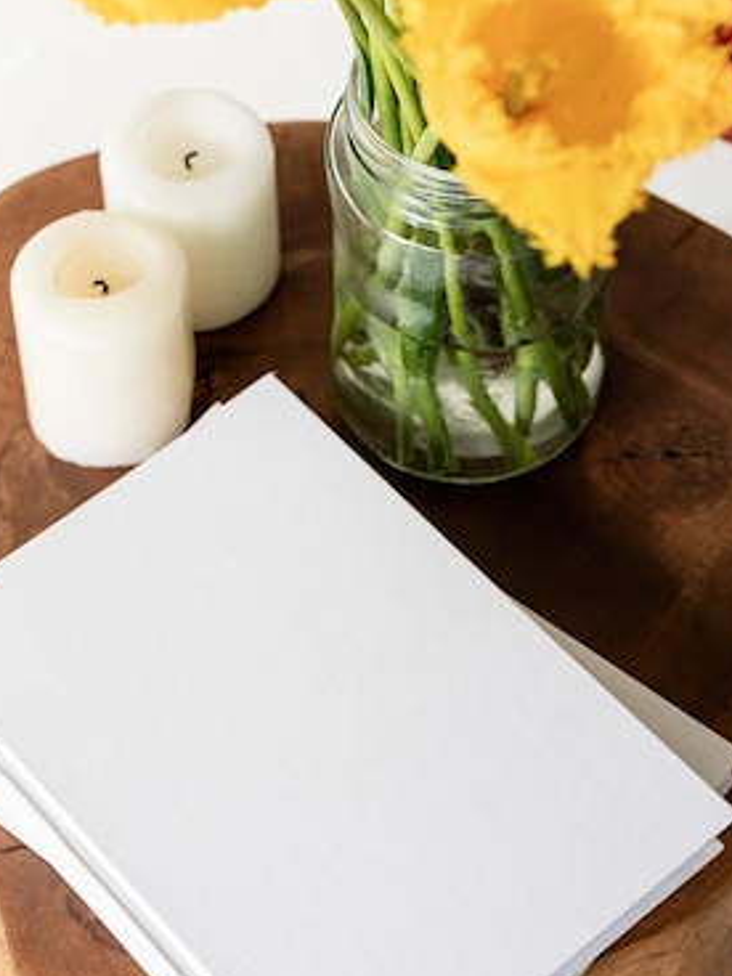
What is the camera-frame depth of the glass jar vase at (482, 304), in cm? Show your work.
Edges: (352, 71), (363, 443)
Actual size across the line of sight ≈ 14.8 cm
Size in the image = √((363 − 352)² + (443 − 71)²) = 372 px
Focal length ≈ 1930 px
Distance = focal length × actual size ÷ size in the image = 1930 × 14.8 ÷ 372 = 76.8 cm
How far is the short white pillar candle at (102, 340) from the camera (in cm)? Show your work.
Edges: (102, 210), (102, 469)
Actual size across the line of sight ≈ 10.9 cm
Size in the image = 469 − 210 = 259 px
Distance = focal length × actual size ÷ size in the image = 1930 × 10.9 ÷ 259 = 81.2 cm
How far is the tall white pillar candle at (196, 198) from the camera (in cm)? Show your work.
Edges: (198, 90), (198, 333)
Actual size across the line of sight ≈ 10.9 cm
Size in the image = 333 − 90 = 243 px
Distance = focal length × actual size ÷ size in the image = 1930 × 10.9 ÷ 243 = 86.6 cm
